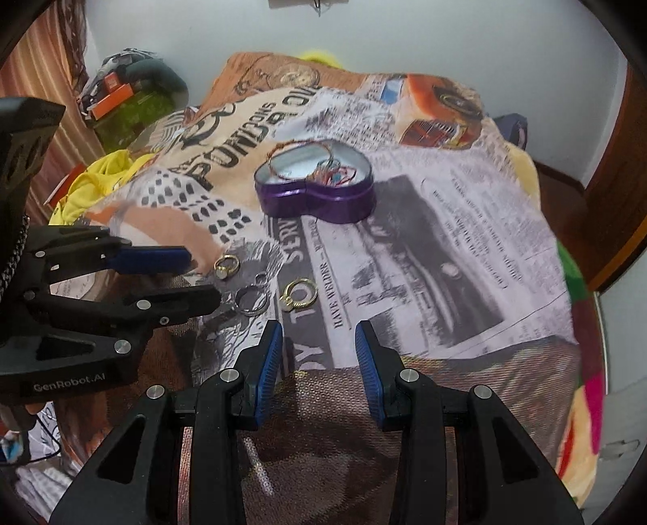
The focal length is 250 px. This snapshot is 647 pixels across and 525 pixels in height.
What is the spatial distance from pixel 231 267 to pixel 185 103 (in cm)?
185.5

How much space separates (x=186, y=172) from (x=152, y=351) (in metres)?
0.189

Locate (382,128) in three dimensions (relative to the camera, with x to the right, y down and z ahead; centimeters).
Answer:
(9.0, -18.5, 28.8)

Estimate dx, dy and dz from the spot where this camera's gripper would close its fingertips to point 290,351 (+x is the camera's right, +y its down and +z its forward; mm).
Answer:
(-15, 10, 2)

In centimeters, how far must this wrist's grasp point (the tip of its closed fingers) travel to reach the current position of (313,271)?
4.8

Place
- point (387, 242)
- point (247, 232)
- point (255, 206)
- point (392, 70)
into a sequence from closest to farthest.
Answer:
1. point (387, 242)
2. point (247, 232)
3. point (255, 206)
4. point (392, 70)

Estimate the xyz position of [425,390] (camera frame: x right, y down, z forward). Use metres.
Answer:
(0.035, 0.039, 0.067)

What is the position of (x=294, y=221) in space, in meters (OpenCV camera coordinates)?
(-0.017, -0.037, 0.202)

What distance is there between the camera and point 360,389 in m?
0.113

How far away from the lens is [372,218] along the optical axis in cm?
19.6

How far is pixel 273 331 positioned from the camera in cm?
11.1

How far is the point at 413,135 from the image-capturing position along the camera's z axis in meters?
0.295

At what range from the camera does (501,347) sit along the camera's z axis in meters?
0.112

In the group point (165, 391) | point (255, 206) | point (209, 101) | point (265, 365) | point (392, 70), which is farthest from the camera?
point (392, 70)

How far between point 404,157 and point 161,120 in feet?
3.858

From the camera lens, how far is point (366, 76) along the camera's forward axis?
0.603 m

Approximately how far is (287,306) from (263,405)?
0.084 meters

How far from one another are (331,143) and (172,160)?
0.195m

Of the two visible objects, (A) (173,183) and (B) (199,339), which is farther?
(A) (173,183)

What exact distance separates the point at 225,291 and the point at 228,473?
13.0 centimetres

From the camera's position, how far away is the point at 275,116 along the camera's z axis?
31.4 centimetres

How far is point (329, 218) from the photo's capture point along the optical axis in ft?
0.639

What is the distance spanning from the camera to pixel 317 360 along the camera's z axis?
12.6 cm

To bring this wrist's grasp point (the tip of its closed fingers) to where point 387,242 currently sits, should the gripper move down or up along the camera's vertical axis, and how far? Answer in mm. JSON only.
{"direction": "up", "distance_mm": 55}

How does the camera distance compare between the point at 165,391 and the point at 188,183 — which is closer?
the point at 165,391

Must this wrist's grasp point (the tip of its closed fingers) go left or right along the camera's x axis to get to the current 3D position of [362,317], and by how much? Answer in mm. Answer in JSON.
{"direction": "right", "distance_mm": 26}
